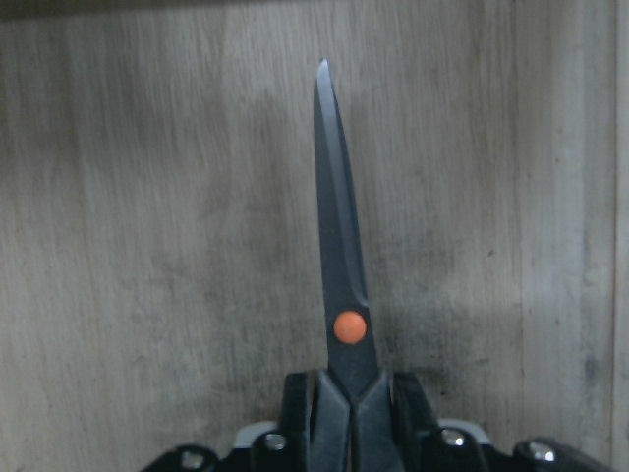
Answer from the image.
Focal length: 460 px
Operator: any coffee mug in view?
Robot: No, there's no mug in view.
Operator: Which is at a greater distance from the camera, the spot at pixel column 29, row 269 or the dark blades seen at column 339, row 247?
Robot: the spot at pixel column 29, row 269
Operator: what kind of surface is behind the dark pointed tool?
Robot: The tool is over a wood-grain surface.
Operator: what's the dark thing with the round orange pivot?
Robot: a pair of scissors
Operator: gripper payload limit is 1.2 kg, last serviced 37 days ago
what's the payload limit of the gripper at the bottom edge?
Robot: The gripper's payload limit is 1.2 kg.
